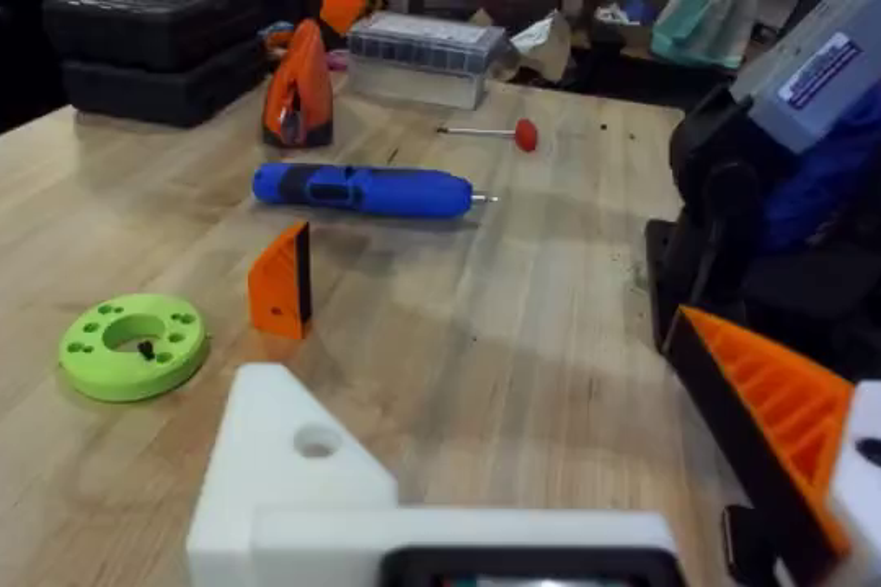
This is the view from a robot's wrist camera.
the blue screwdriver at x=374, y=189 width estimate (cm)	4.2
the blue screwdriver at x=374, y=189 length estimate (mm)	236
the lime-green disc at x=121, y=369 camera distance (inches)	14.1
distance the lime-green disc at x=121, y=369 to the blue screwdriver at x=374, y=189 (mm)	273
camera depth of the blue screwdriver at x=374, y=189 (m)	0.540
